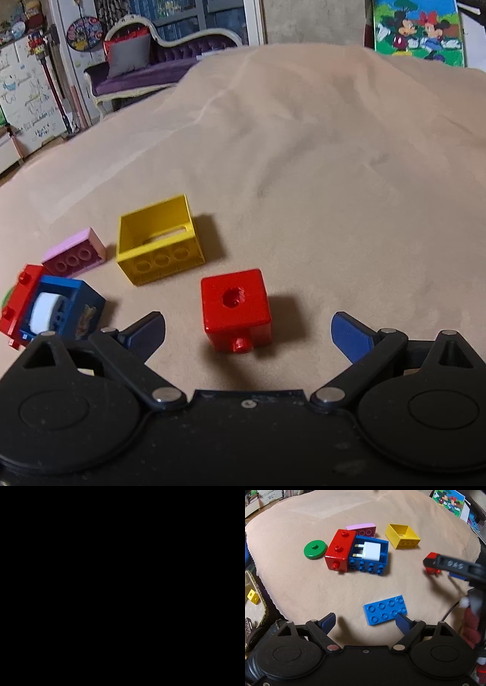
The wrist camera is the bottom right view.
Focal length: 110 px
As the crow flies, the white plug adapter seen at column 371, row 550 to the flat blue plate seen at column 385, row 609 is 0.095 m.
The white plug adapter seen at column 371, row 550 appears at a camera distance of 0.177 m.
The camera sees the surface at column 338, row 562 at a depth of 0.171 m.
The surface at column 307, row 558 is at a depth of 0.197 m.
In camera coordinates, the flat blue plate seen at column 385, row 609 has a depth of 0.172 m.
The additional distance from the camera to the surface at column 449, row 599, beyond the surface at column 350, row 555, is 0.036 m.
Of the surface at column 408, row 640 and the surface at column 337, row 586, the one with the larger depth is the surface at column 337, row 586.
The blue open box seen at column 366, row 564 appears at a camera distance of 0.182 m.
